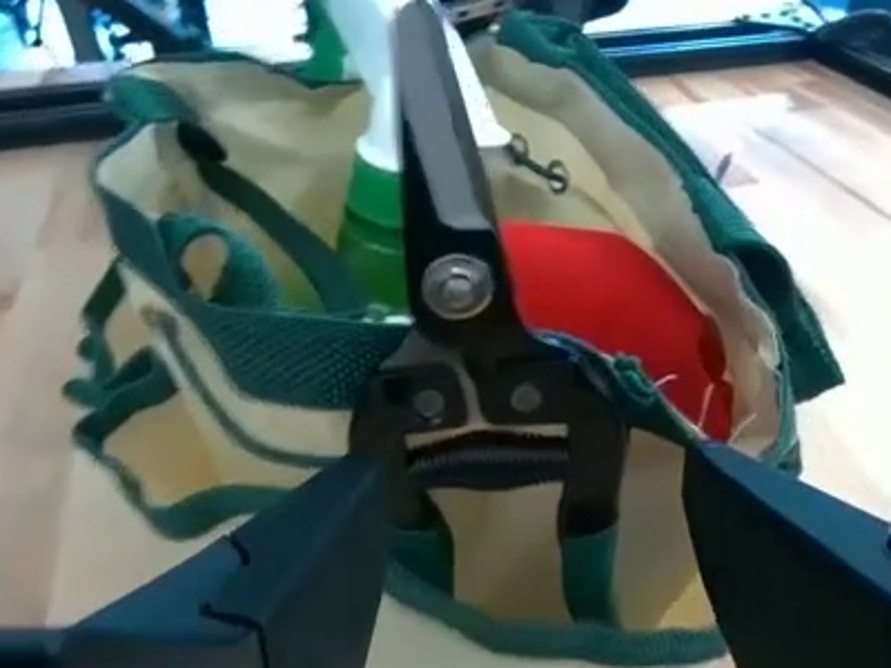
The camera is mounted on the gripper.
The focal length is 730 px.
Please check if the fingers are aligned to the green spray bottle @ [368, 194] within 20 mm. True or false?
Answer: false
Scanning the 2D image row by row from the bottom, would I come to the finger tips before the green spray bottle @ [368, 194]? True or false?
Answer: True.
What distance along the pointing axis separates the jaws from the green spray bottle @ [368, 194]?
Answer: About 0.115 m along the axis.
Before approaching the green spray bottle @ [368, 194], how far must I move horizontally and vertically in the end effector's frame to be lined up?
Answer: It's 0.044 m left and 0.025 m up in the gripper's frame.
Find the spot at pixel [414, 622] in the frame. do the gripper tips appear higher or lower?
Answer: The gripper tips are higher in the frame.
